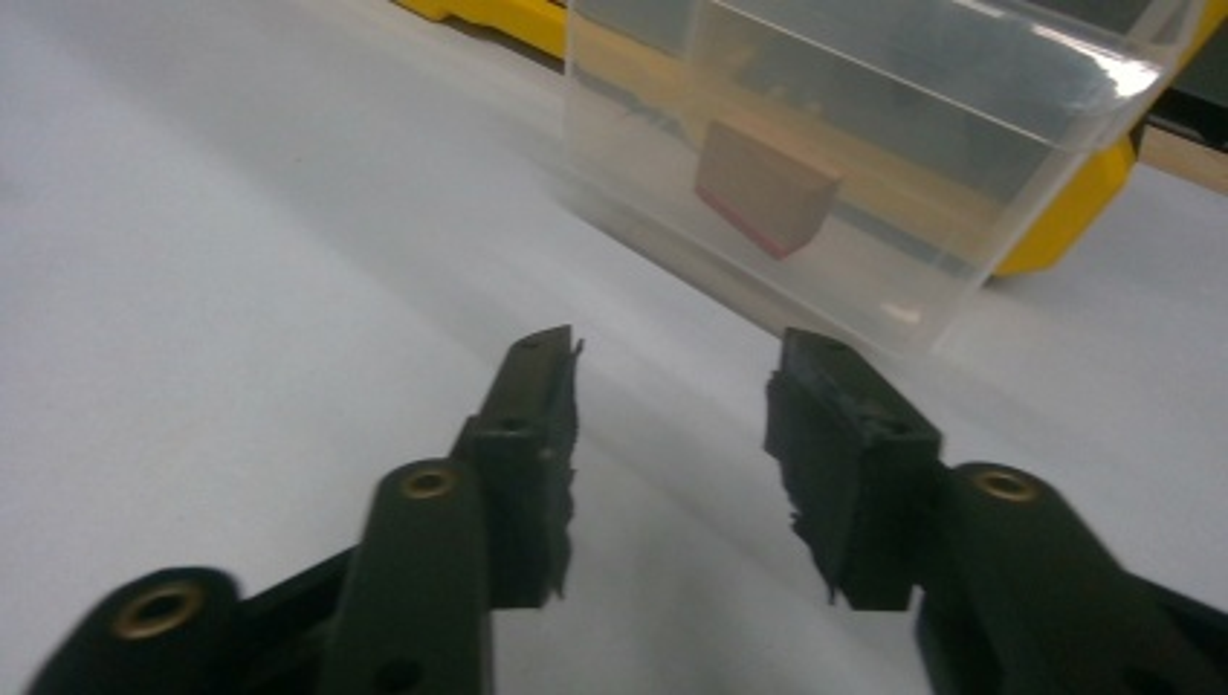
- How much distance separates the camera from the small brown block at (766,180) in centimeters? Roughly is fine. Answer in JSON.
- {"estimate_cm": 15}
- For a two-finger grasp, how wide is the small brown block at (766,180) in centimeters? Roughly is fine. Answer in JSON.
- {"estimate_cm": 3}
